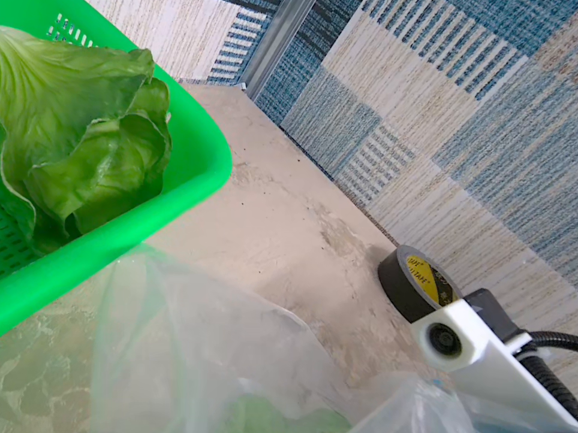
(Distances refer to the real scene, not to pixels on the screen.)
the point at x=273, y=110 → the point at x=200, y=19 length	20.8 centimeters
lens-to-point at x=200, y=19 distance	55.8 centimeters
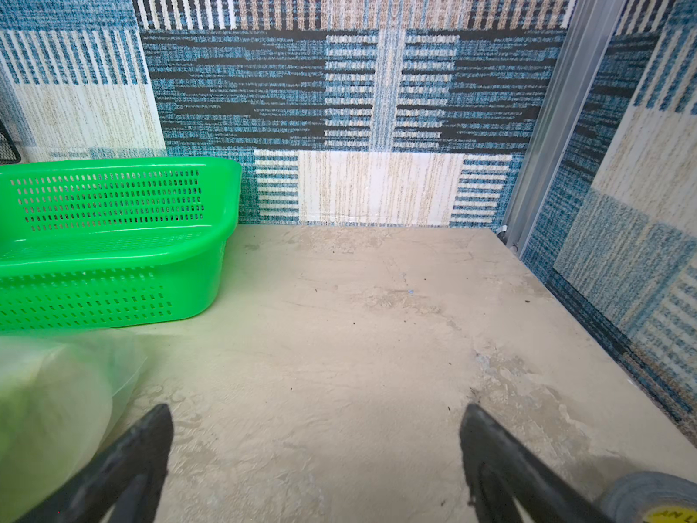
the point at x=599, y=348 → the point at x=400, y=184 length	30.0 centimeters
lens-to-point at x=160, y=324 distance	28.5 centimeters
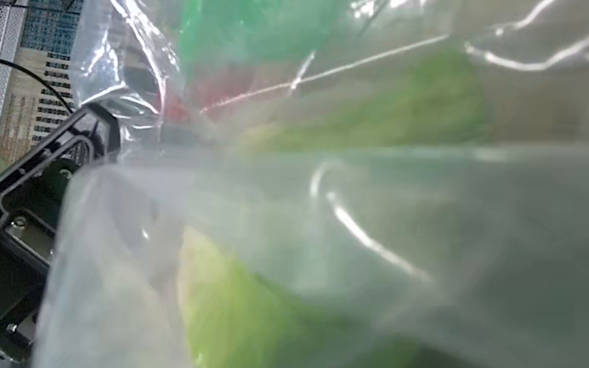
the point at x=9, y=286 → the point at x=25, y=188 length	4.1 centimeters
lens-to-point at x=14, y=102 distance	76.7 centimeters
